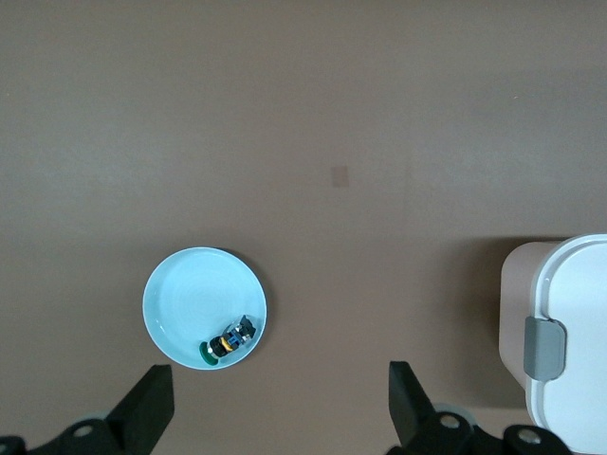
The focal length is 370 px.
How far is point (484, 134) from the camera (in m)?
0.510
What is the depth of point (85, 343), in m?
0.572
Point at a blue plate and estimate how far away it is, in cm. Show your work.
Position in the image: (181, 295)
Edges: (159, 263), (249, 353)
Span in the image = sqrt((249 - 159)^2 + (353 - 263)^2) = 127 px
True span ≈ 18.4 cm
Distance = focal length * true span / span in the image = 370 * 18.4 / 127 = 53.6 cm
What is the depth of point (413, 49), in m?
0.505
